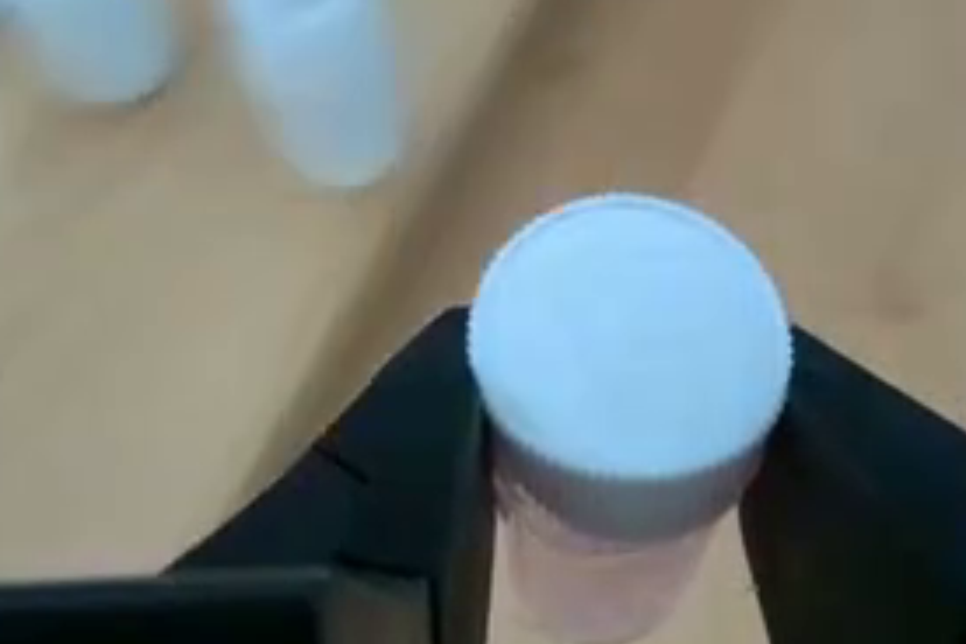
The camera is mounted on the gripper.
the white cap at (628,316) broader than 1.2 centimeters
Answer yes or no.
yes
I'd like the distance from the camera to the white cap at (628,316). In centimetres, please.
~9.4 centimeters
